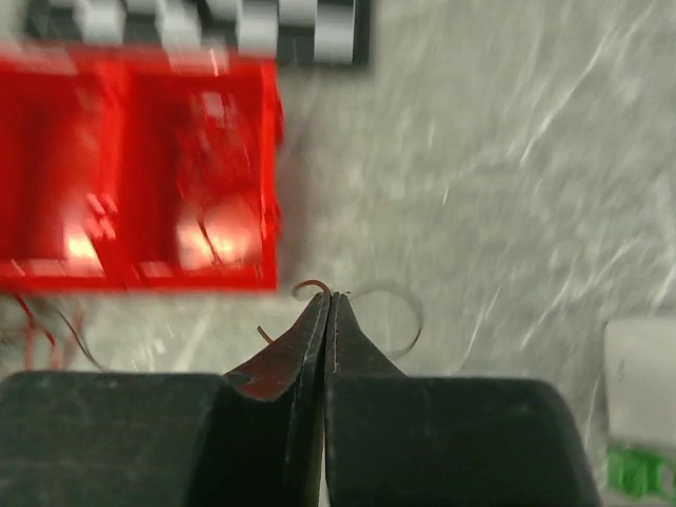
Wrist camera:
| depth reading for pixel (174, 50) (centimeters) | 39.9 |
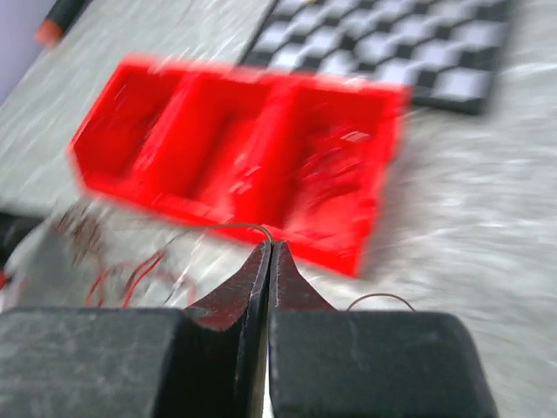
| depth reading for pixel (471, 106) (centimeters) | 36.0 |
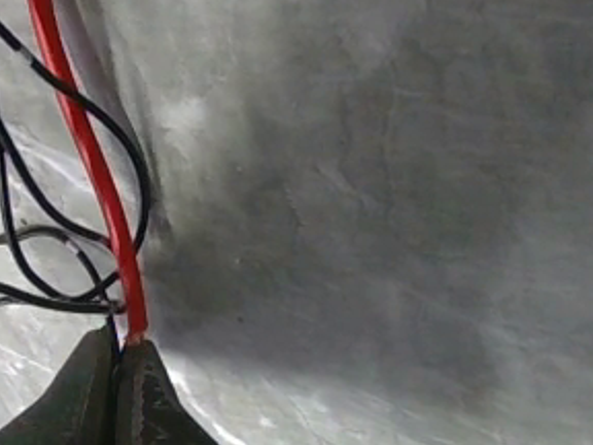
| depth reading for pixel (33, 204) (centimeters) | 13.8 |
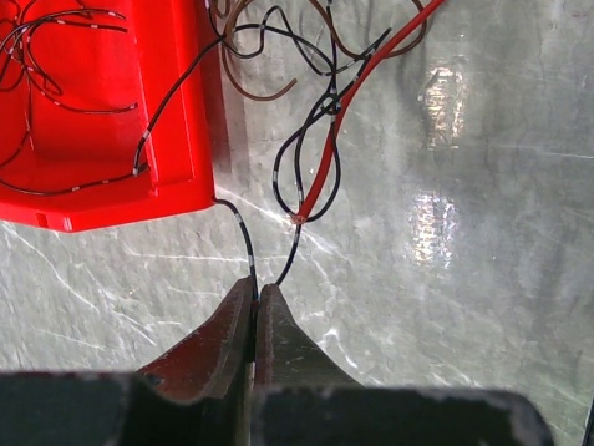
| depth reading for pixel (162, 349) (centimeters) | 32.8 |
